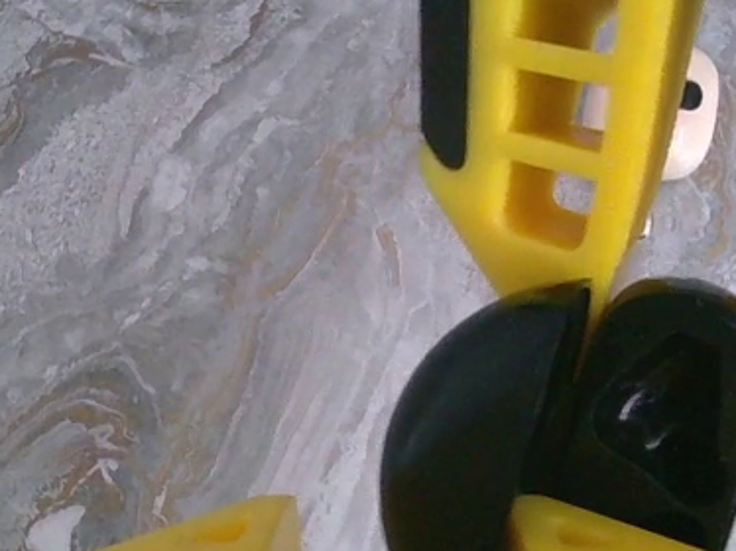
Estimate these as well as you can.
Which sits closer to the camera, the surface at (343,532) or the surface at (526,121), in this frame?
The surface at (526,121).

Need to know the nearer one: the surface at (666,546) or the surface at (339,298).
The surface at (666,546).

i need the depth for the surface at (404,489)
Roughly 9 centimetres.

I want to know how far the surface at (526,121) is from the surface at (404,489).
Roughly 5 centimetres.

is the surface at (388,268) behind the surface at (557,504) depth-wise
Yep.

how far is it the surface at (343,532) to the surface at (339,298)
Roughly 8 centimetres.

